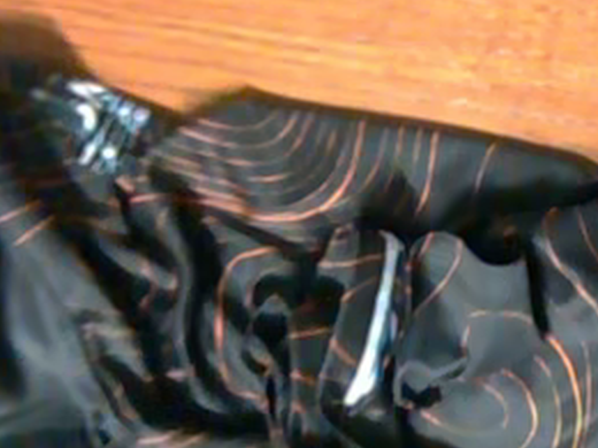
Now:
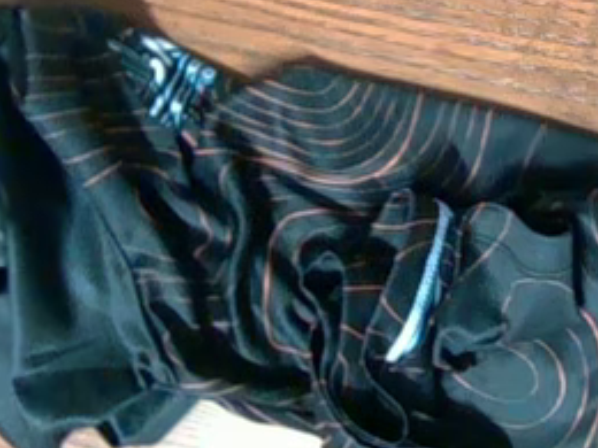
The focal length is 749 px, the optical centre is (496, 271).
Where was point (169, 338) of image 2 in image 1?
[121, 393]
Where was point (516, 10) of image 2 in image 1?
[464, 26]
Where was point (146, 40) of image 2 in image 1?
[73, 85]
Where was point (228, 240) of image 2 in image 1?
[173, 287]
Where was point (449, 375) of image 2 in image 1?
[415, 412]
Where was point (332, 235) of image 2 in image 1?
[282, 274]
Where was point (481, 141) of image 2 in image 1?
[429, 166]
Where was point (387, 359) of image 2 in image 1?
[345, 403]
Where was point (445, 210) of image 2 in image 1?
[393, 242]
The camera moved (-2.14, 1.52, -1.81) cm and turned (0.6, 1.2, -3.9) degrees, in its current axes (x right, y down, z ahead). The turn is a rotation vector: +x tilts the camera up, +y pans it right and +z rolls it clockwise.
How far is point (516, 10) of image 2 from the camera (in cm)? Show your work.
Match in image 1: (464, 26)
Lens distortion: small
With the camera's turn undone = (464, 26) rotated by (-0.6, -1.2, 3.9) degrees = (465, 32)
Disparity in x = 465 - 516 = -51 px
Pixels from centre = 465 - 496 = -31 px
Depth = (focal length · move right - pixels from centre · move ahead) / disparity = (749 · (-2.14) - (-31) · (-1.81)) / (-51) = (-1602.86 - 56.11) / (-51) = -1658.97 / (-51) = 32.5 cm
